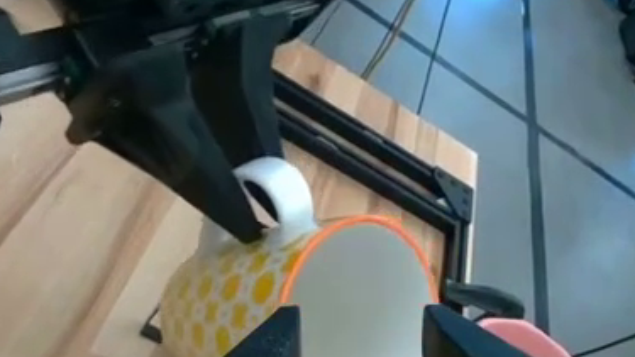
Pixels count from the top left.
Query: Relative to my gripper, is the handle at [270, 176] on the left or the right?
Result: left
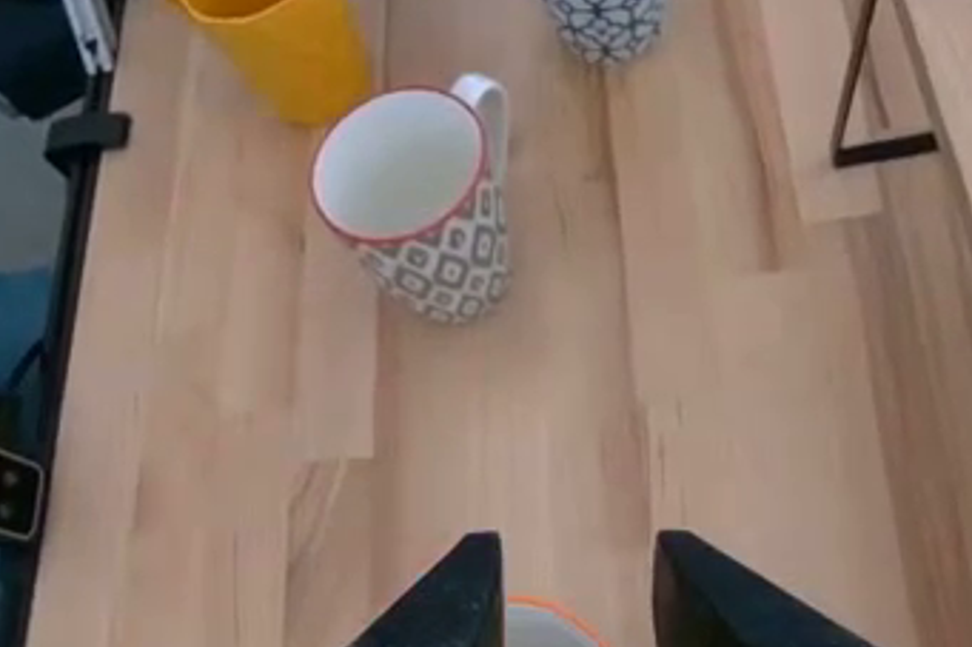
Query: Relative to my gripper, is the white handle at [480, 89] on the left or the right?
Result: left
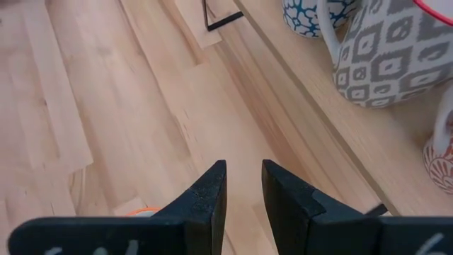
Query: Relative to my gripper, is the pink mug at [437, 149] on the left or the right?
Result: right
